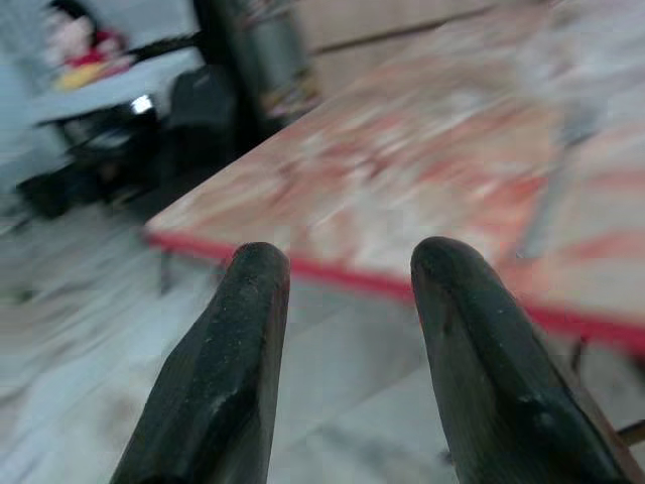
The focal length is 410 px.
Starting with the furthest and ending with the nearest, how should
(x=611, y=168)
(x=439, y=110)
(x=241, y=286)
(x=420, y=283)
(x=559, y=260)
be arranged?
(x=439, y=110), (x=611, y=168), (x=559, y=260), (x=420, y=283), (x=241, y=286)

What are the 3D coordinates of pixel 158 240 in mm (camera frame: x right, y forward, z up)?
(-147, 356, 1)

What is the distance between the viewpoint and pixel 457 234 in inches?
9.40

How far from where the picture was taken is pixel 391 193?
0.302 metres

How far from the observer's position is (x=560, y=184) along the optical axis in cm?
25.6

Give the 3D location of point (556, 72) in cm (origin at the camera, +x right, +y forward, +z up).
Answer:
(24.9, 43.9, 18.4)

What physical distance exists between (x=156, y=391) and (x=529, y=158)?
11.76 inches

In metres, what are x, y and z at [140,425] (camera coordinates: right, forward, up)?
(-0.028, 0.061, -0.028)

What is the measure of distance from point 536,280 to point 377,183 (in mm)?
156

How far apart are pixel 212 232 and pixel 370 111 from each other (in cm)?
26.6

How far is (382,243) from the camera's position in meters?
0.251

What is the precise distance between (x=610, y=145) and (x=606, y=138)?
0.012 meters

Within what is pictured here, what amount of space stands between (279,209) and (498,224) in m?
0.167

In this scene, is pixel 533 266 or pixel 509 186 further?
pixel 509 186

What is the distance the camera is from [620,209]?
221mm

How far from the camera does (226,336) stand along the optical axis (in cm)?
6.3

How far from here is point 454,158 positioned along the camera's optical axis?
32.4 cm

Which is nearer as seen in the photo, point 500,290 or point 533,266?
point 500,290

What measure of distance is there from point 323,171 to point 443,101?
0.183 meters

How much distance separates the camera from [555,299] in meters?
0.181

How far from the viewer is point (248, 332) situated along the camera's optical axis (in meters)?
0.064

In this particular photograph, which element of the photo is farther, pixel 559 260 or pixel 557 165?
pixel 557 165

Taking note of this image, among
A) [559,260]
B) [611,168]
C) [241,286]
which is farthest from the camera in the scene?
[611,168]
